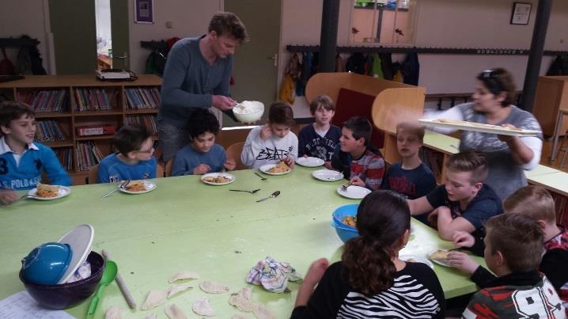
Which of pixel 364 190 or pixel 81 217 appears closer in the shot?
pixel 81 217

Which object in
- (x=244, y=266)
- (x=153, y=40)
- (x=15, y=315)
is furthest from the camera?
(x=153, y=40)

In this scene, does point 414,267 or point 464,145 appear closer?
point 414,267

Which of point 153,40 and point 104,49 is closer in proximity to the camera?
point 153,40

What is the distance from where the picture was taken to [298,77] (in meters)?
6.66

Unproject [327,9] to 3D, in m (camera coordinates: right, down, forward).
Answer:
(0.44, -1.51, 4.69)

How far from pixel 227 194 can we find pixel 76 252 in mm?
1002

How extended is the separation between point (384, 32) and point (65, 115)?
5.04m

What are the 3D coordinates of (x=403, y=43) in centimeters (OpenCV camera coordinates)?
(195, -190, 759)

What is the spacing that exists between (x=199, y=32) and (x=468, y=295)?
16.6 ft

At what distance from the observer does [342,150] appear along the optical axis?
2.82 metres

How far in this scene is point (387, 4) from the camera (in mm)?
7383

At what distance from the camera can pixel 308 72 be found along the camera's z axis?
665 centimetres

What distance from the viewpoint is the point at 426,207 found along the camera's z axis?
85.7 inches

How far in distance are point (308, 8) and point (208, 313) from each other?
592cm

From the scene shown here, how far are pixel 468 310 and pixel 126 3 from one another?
5.37m

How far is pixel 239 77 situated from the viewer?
6.45m

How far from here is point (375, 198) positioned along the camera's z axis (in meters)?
1.38

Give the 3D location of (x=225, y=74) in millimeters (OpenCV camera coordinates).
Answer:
(-374, -544, 2979)

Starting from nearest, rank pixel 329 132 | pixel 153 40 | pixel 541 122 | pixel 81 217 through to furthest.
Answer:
pixel 81 217
pixel 329 132
pixel 153 40
pixel 541 122

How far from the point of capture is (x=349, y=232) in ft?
5.60

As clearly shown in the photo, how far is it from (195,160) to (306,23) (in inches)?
173

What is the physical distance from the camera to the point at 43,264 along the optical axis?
4.20 feet
